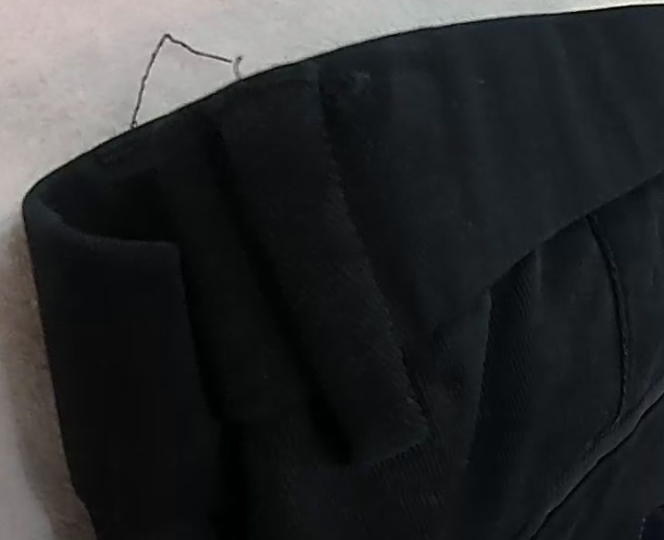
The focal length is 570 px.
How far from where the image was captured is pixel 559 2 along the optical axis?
0.468 ft

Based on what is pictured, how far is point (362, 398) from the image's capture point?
0.225 ft

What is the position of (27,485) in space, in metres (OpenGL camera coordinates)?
(-0.051, -0.032, -0.077)

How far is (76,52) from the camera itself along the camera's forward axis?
7.8cm

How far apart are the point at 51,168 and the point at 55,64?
0.054 feet

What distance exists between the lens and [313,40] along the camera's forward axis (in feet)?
0.334

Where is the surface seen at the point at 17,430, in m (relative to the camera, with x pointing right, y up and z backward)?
(-0.051, -0.023, -0.076)

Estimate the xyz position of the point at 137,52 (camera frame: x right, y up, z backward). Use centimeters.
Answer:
(-3.2, 3.6, -8.4)

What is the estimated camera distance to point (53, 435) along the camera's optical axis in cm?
8.0

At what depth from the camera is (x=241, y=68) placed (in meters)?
0.094

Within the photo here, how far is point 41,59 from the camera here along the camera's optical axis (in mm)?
75

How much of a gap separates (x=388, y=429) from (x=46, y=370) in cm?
5.3

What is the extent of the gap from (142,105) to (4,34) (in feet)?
0.088

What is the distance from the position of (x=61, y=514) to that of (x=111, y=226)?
1.92 inches

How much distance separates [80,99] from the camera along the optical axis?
80mm

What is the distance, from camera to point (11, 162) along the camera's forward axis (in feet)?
0.244
